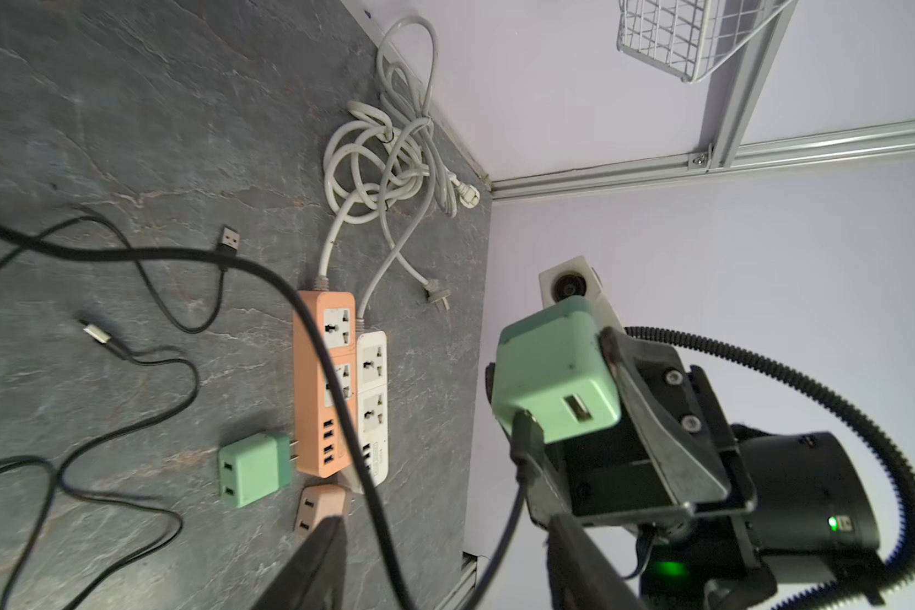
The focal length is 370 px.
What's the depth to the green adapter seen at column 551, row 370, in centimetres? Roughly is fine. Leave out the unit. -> 12
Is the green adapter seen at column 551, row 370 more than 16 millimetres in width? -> Yes
